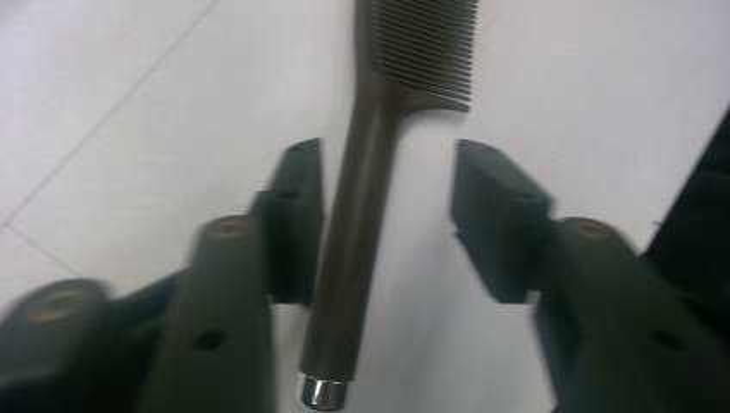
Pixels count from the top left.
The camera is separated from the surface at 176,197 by 13.8 centimeters.
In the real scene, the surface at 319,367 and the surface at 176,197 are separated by 8.0 centimeters, point to point.
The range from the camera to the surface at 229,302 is 6.0 centimeters.
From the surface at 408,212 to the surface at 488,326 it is 5.4 centimeters.
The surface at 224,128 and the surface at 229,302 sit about 9.9 centimeters from each other.
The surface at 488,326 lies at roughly 14.5 centimeters from the camera.
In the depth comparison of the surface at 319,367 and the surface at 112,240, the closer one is the surface at 319,367.
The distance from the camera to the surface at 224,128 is 14.3 centimeters.
